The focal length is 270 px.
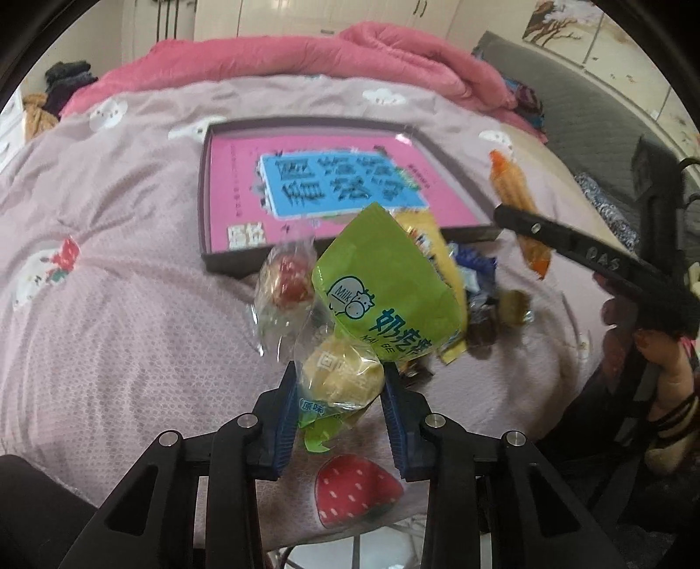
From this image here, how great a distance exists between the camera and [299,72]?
0.54 meters

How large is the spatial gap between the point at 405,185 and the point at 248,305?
0.23 m

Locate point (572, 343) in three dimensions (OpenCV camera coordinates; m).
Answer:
(0.261, 0.050, 0.225)

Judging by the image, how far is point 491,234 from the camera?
0.26m

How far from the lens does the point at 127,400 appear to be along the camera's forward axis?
120mm

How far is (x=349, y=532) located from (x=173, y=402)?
0.14 metres

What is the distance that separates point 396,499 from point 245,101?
21.11 inches

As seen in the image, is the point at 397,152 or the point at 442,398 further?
the point at 397,152

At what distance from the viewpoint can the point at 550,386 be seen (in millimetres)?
191

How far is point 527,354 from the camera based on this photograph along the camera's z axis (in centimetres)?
20.0

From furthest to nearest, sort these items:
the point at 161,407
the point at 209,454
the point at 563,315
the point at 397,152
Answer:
the point at 397,152 → the point at 563,315 → the point at 161,407 → the point at 209,454

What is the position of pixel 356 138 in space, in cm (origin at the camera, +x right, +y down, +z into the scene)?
(1.7, -22.8, 33.2)

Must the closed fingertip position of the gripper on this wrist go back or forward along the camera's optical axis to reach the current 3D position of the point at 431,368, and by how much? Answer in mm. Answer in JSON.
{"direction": "forward", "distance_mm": 48}

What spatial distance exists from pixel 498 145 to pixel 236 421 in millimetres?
602

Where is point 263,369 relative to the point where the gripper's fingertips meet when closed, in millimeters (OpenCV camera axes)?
(-49, 7, 24)

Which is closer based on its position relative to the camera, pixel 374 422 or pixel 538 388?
pixel 374 422

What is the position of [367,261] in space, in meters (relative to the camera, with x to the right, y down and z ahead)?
(0.008, -0.013, 0.093)

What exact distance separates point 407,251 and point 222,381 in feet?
0.41

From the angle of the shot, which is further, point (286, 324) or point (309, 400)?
point (286, 324)

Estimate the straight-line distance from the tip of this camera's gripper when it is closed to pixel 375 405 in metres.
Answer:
0.04

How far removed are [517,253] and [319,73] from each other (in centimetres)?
70.5

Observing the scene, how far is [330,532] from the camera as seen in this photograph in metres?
0.13

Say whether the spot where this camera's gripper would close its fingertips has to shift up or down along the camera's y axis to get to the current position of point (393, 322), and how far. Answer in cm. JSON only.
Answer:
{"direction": "up", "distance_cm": 2.6}

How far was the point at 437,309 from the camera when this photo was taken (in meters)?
0.10

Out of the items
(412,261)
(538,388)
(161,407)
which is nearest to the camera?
(412,261)

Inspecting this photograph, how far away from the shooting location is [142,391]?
12.6cm

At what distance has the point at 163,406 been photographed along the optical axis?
126 mm
